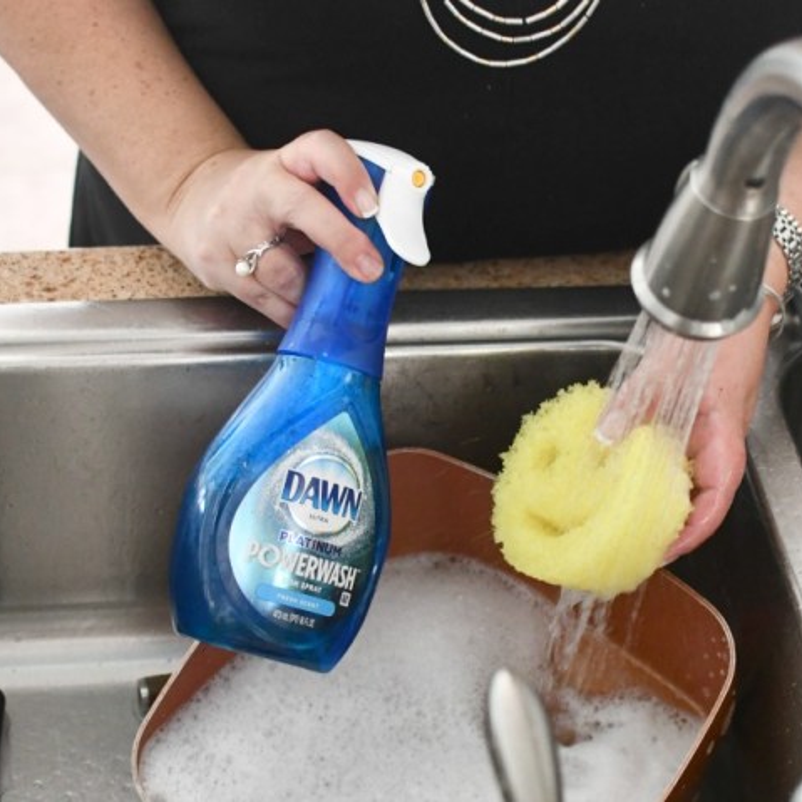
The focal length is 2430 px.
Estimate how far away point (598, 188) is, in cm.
136.1
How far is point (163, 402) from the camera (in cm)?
130.0
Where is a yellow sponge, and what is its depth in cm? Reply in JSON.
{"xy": [588, 498], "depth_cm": 118.4}
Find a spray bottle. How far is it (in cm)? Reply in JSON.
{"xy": [307, 462], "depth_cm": 117.3}
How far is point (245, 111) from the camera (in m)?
1.342
